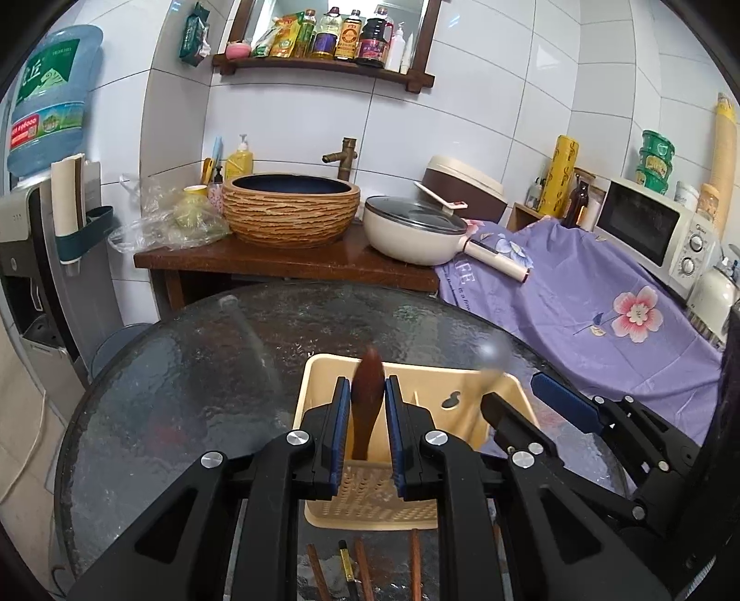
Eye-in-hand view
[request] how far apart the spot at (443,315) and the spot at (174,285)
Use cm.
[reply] 66.1 centimeters or so.
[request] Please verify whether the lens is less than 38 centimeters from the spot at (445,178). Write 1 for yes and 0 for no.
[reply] 0
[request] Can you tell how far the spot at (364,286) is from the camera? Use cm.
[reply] Roughly 58.3 centimeters from the viewpoint.
